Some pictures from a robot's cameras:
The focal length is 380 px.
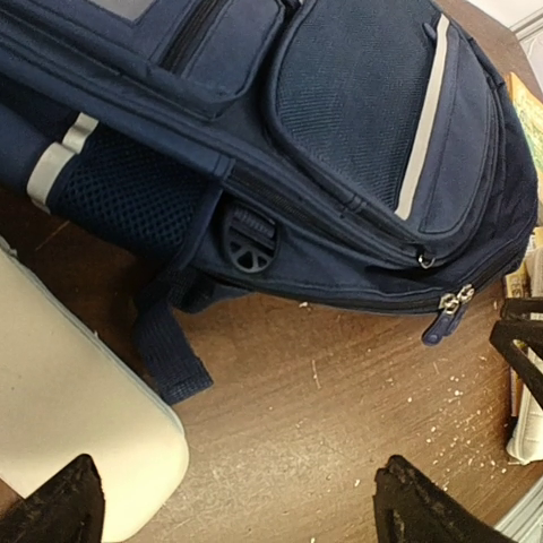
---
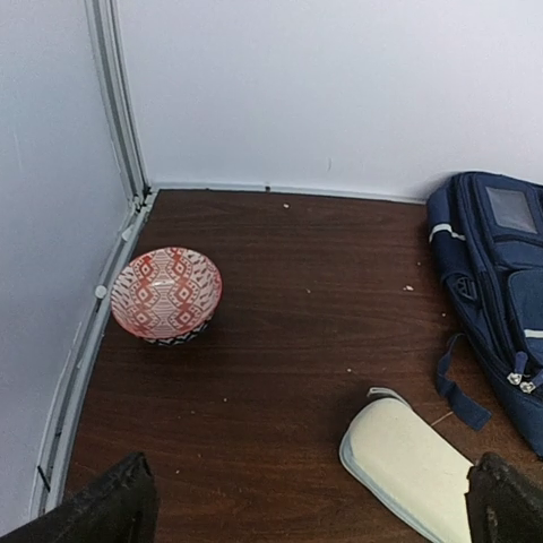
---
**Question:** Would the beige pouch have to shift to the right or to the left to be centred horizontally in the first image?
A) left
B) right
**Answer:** B) right

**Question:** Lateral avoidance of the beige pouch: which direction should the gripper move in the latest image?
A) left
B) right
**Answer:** A) left

